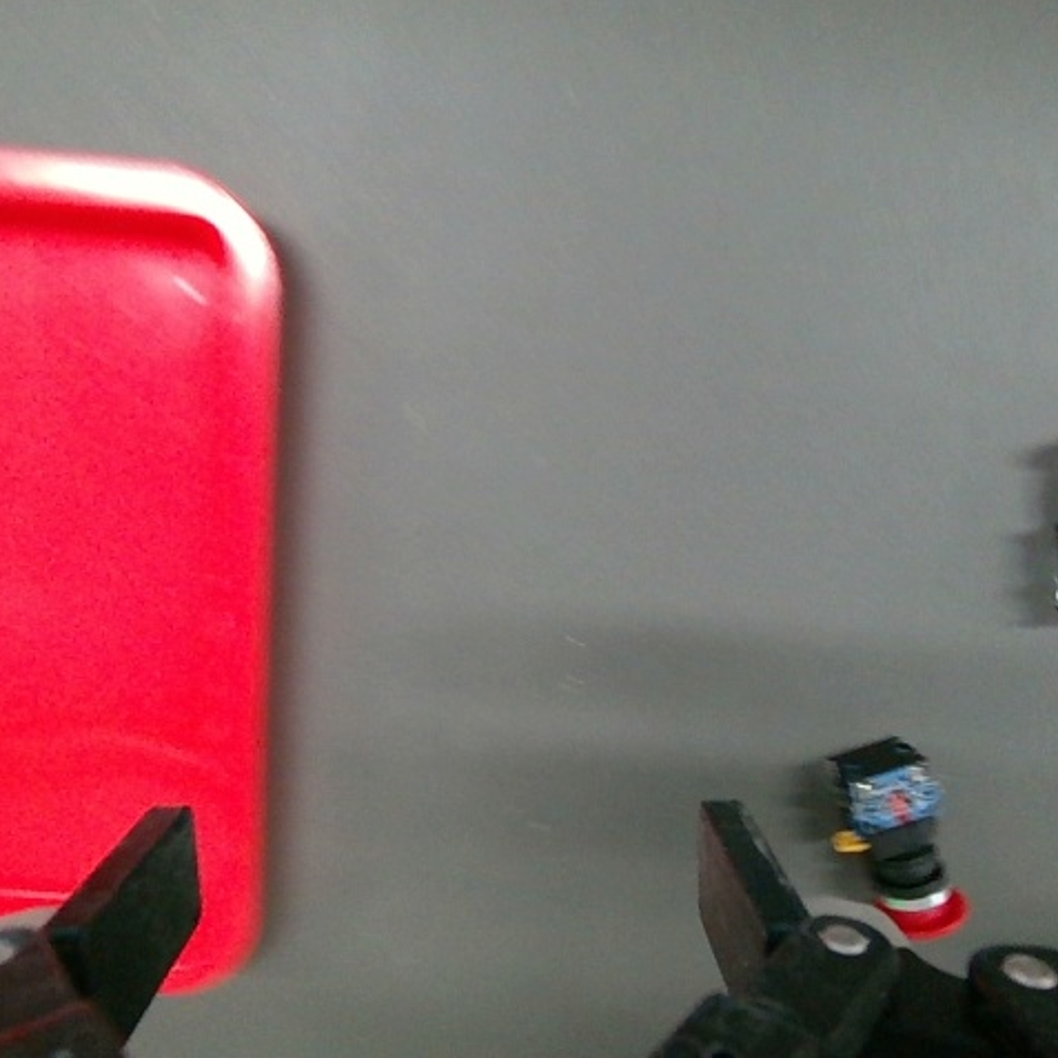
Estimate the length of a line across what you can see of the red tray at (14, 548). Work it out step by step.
Physical size: about 32.4 cm
Opposite edges: (15, 912), (39, 151)
Size in pixels = sqrt((39 - 15)^2 + (912 - 151)^2) = 761 px
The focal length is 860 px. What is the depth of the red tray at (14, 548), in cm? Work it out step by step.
Distance from the camera = focal length * physical size / size in pixels = 860 * 32.4 / 761 = 36.6 cm
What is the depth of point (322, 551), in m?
0.36
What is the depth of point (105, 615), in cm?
36.5
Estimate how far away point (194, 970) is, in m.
0.37
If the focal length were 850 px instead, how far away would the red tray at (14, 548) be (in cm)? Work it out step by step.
Distance from the camera = focal length * physical size / size in pixels = 850 * 32.4 / 761 = 36.2 cm
